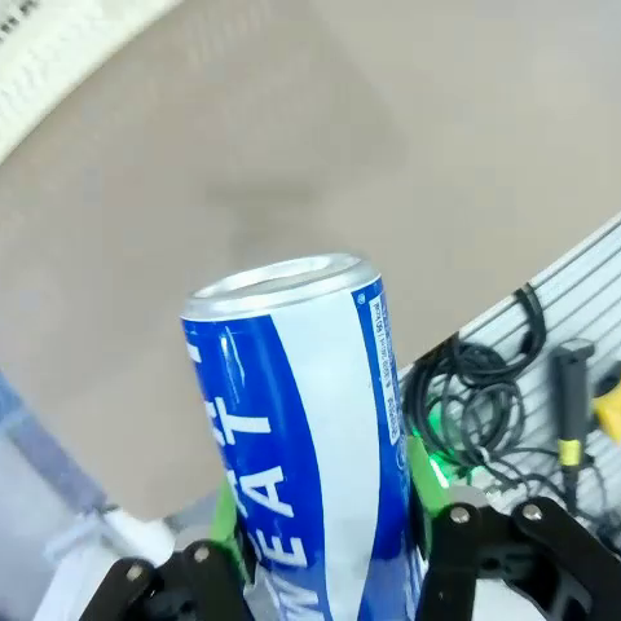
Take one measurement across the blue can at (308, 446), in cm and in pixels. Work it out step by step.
Real size: about 4.3 cm
Opposite edges: (223, 463), (400, 430)
Apparent size = sqrt((400 - 223)^2 + (463 - 430)^2) = 180 px
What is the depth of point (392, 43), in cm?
31.0
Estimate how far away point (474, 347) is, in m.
0.51
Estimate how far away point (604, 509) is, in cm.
61.9
